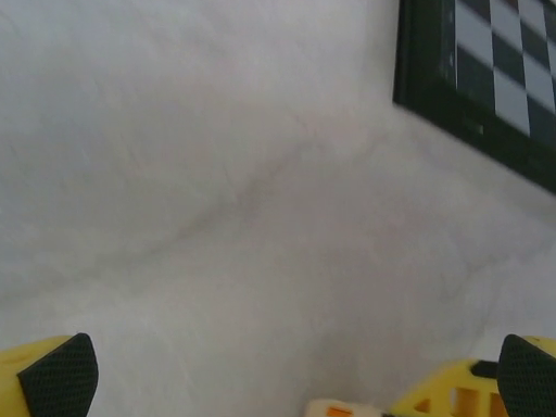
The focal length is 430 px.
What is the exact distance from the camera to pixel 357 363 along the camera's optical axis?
0.227m

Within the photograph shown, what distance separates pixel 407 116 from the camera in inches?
11.88

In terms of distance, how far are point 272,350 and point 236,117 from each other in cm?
12.1

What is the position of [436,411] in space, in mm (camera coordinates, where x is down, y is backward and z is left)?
(73, -151, -57)

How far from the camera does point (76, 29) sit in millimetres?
199

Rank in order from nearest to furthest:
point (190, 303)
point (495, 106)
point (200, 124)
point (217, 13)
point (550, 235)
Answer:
point (190, 303)
point (200, 124)
point (217, 13)
point (495, 106)
point (550, 235)

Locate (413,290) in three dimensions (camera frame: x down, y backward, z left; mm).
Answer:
(50, -260, -83)

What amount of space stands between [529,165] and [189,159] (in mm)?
280

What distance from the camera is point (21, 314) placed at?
0.527 feet

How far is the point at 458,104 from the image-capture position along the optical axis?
284mm

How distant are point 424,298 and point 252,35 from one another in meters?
0.191

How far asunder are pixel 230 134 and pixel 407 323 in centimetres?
15.0

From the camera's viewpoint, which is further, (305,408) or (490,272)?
(490,272)

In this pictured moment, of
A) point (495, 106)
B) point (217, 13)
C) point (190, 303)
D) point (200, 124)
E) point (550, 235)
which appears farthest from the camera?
point (550, 235)

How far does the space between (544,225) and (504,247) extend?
0.069 m

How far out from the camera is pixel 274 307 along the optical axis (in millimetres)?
211

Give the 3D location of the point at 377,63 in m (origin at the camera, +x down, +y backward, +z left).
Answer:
(-0.104, -0.301, -0.071)

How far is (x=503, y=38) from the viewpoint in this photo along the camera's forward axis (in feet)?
1.058

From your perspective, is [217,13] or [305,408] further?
[217,13]

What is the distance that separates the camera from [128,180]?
193 mm

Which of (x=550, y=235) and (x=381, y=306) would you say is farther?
(x=550, y=235)

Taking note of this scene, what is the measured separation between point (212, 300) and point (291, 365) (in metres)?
0.051

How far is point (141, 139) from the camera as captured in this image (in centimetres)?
20.1
